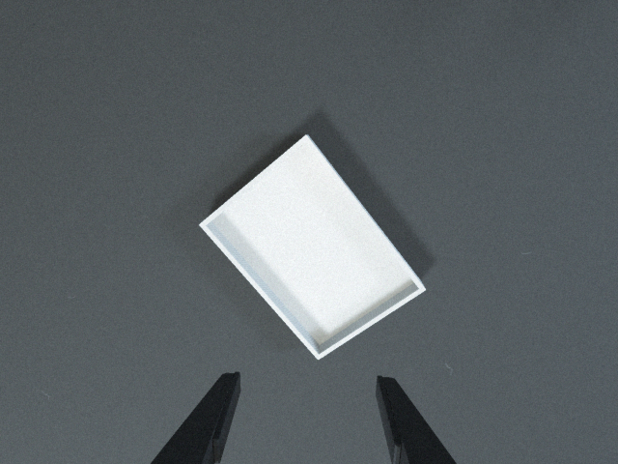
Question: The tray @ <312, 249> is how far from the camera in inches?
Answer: 7.6 in

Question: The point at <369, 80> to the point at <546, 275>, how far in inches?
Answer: 5.5 in

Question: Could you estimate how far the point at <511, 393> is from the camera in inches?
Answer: 8.3 in

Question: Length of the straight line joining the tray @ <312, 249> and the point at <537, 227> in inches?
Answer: 4.7 in

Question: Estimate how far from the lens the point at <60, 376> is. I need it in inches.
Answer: 9.1 in

